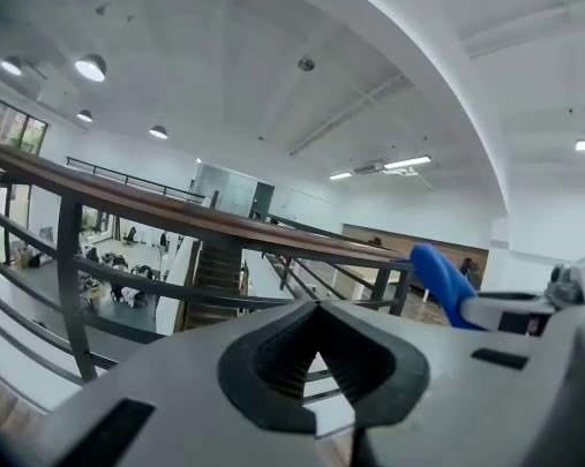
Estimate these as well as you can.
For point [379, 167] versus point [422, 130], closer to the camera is point [422, 130].
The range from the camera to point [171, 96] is 12.6ft.
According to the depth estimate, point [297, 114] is 12.5ft from the camera.
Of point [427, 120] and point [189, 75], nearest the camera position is point [427, 120].
